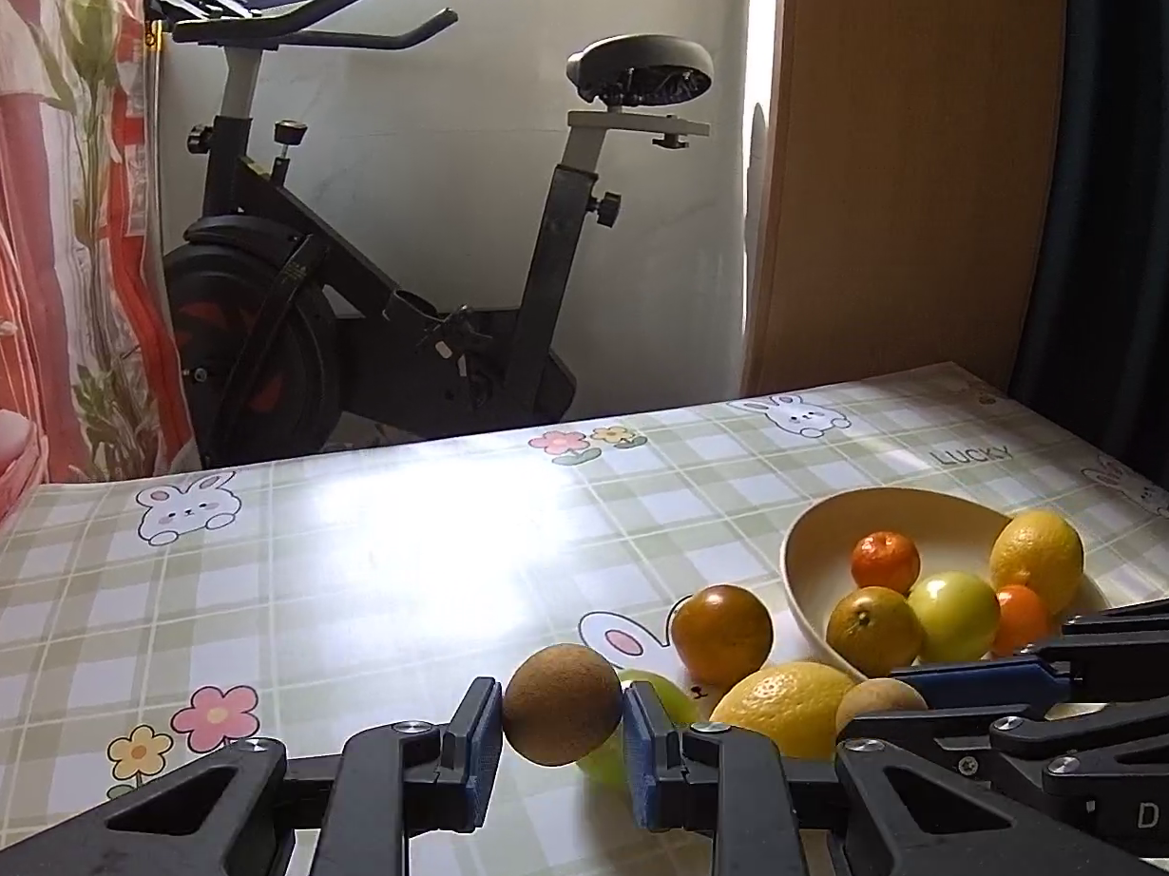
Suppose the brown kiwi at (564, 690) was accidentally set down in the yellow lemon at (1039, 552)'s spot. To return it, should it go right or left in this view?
left
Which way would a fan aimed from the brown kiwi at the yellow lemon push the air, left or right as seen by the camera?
right
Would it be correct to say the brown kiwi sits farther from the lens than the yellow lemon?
no
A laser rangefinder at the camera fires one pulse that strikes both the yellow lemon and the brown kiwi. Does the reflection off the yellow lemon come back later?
yes
